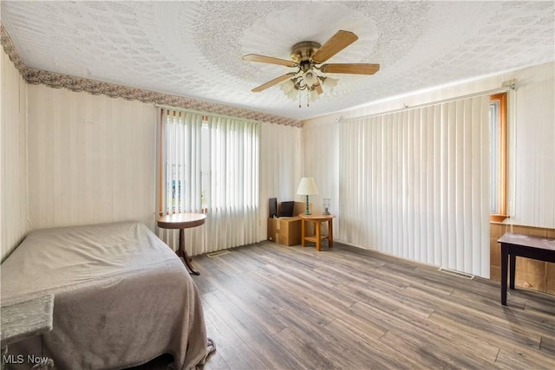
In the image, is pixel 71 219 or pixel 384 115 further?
pixel 384 115

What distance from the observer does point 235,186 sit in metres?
4.07

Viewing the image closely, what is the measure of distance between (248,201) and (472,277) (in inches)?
131

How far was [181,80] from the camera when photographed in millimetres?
2834

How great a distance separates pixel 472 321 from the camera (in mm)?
2023

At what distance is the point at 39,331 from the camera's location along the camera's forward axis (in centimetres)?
86

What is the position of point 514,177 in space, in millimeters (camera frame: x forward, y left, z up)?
(2619, -2649, 87)

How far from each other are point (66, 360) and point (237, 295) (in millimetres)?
1434

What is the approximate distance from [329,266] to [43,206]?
3.51 metres

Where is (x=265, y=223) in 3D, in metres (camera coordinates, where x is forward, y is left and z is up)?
(4.59, 0.23, -0.76)

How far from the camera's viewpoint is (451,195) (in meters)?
3.01

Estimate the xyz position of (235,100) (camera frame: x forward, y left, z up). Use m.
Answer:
(3.65, 0.65, 1.31)

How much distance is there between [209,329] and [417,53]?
3.08 meters

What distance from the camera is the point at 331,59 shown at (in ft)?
7.65

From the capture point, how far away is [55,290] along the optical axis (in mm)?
1310

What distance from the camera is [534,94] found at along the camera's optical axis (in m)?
2.50

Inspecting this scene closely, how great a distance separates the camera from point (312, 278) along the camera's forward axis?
2871 millimetres

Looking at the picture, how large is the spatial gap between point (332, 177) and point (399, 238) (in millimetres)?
1545

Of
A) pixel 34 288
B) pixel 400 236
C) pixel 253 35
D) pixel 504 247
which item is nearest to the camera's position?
pixel 34 288

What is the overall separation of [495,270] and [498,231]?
1.50ft

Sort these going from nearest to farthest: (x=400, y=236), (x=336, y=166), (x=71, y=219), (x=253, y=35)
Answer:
(x=253, y=35)
(x=71, y=219)
(x=400, y=236)
(x=336, y=166)

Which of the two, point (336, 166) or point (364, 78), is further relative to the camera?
point (336, 166)

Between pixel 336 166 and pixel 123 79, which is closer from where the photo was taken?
pixel 123 79
